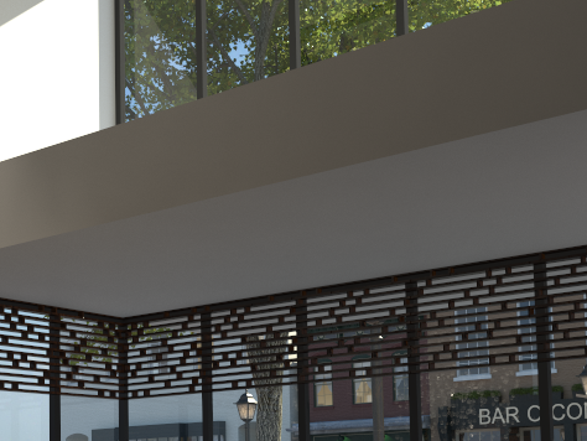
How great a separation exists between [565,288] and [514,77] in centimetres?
246

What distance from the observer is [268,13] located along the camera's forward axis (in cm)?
823

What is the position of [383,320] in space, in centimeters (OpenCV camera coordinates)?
(59, 66, 714)

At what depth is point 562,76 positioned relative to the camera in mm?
4247

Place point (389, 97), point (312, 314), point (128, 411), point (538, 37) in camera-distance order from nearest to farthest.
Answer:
point (538, 37), point (389, 97), point (312, 314), point (128, 411)

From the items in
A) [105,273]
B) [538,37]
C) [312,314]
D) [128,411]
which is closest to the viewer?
[538,37]

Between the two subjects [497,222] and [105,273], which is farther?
[105,273]

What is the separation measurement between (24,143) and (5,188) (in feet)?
6.82

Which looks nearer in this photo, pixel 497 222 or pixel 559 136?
pixel 559 136

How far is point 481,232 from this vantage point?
6011mm

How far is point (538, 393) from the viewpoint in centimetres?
646

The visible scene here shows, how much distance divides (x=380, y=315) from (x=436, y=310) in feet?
1.50

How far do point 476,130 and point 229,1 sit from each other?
4431 millimetres

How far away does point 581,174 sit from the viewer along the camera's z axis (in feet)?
16.4

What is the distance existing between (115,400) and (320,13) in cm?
329

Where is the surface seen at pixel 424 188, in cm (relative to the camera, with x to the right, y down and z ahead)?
(60, -14, 512)

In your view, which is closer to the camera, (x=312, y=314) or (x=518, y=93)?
(x=518, y=93)

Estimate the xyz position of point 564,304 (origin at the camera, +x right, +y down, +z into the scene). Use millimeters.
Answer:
(1581, 500, 6402)

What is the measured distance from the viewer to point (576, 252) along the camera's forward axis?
648cm

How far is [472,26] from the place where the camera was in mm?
4513

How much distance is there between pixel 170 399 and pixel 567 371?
3114 millimetres

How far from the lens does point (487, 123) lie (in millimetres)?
4389

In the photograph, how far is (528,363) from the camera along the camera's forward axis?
256 inches
